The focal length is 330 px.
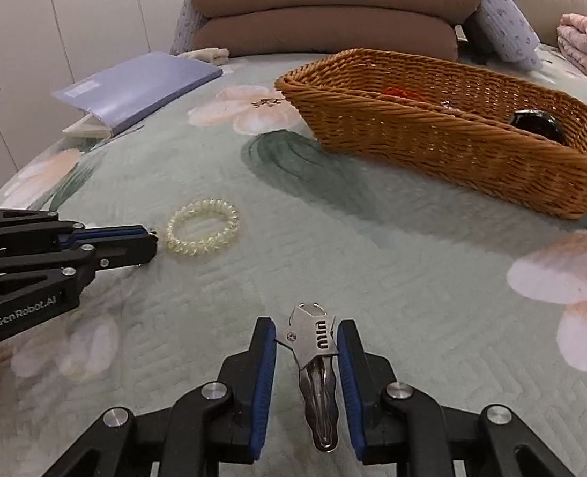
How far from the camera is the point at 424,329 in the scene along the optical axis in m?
0.145

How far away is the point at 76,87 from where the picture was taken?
0.428 meters

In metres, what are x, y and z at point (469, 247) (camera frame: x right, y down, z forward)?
(0.107, 0.005, 0.179)

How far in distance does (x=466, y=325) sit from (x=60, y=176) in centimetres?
44.4

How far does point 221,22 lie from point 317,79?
0.557 meters

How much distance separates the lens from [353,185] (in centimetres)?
23.8

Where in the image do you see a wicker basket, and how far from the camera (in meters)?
(463, 146), 0.195 meters

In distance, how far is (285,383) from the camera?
135 millimetres

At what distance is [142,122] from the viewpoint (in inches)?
16.35

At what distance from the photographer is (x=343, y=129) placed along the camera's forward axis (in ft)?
0.814

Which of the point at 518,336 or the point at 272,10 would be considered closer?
the point at 518,336

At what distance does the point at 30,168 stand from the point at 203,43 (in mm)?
509

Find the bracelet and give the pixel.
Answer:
[202, 227]

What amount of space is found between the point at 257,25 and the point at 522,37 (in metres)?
0.568

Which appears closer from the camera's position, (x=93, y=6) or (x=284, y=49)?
(x=284, y=49)

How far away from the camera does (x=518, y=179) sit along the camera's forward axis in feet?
0.625

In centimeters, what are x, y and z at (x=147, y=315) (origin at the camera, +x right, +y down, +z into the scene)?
(-8.3, 4.3, 17.1)

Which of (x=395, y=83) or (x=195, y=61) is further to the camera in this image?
(x=195, y=61)

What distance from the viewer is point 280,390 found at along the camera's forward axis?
13.2cm
